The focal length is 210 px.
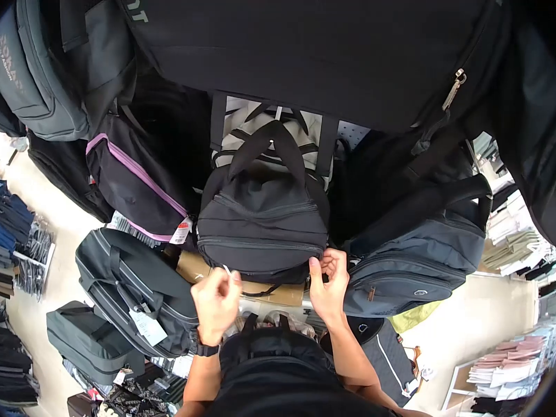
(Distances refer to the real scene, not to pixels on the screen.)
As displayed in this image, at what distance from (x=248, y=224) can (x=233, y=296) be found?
0.397 ft

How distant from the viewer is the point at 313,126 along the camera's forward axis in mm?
347

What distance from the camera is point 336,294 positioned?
363 mm

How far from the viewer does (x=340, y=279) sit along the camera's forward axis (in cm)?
36.1

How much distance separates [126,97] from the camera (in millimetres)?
183

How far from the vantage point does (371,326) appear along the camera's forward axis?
2.153 ft

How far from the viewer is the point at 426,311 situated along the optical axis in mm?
1132

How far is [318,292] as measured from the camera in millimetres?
371

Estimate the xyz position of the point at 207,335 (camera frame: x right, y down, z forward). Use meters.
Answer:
(-0.119, 0.220, 0.307)

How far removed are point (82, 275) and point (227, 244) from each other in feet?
1.96

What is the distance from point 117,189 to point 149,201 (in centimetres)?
7.7

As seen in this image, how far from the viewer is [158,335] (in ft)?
1.55

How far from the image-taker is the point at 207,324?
1.013ft

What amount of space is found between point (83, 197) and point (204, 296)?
0.54 m

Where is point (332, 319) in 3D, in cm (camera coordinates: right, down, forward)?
(10.9, 21.3, 36.4)

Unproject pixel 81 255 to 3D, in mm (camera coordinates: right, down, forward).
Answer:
(-667, 157, 482)

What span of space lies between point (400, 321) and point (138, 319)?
1571 mm

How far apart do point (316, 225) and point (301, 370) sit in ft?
1.01
